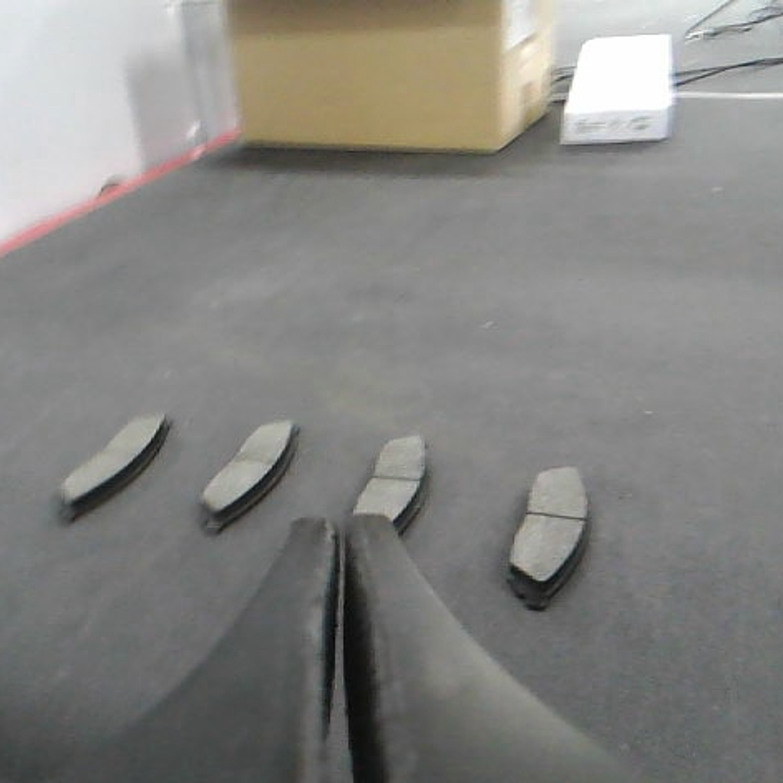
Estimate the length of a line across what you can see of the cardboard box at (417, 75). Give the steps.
Real size ≈ 50.3 cm
Opposite edges: (236, 75), (551, 75)
Size in the image = 551 − 236 = 315 px
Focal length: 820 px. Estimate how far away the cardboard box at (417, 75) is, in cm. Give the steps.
Distance = focal length × real size / size in the image = 820 × 50.3 / 315 = 130.9 cm
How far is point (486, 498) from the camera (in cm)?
51.3
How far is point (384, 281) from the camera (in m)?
0.828
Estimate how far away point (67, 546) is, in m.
0.524
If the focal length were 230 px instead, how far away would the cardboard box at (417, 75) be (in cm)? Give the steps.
Distance = focal length × real size / size in the image = 230 × 50.3 / 315 = 36.7 cm
